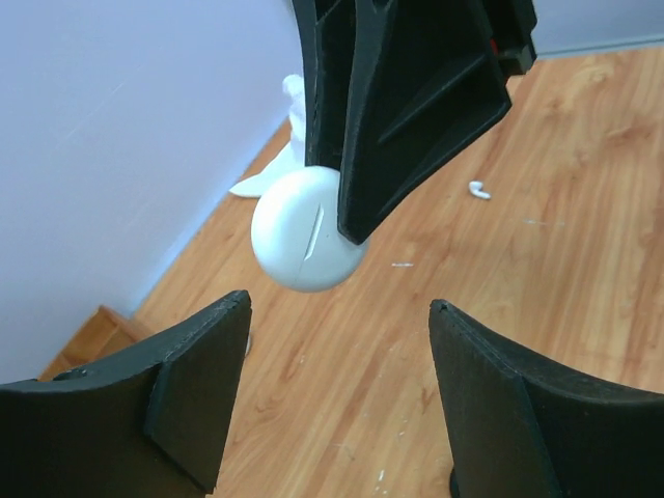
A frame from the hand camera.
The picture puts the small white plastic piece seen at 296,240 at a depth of 145 mm.
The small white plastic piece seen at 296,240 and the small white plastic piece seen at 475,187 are 389 mm apart.
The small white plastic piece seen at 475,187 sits 483 mm from the camera.
